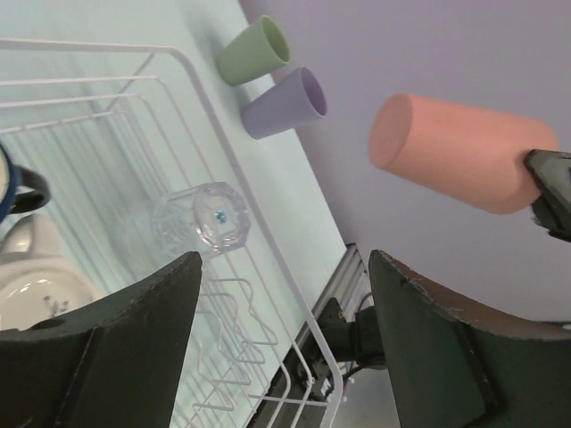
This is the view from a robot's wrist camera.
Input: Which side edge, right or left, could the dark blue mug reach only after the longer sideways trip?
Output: right
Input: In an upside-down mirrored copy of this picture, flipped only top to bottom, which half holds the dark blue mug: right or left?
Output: left
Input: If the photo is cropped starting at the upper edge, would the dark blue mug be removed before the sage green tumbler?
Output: no
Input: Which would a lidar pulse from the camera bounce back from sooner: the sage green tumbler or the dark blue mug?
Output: the dark blue mug
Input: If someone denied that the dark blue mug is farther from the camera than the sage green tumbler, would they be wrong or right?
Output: right
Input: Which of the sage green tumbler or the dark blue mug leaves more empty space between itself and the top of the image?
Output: the dark blue mug
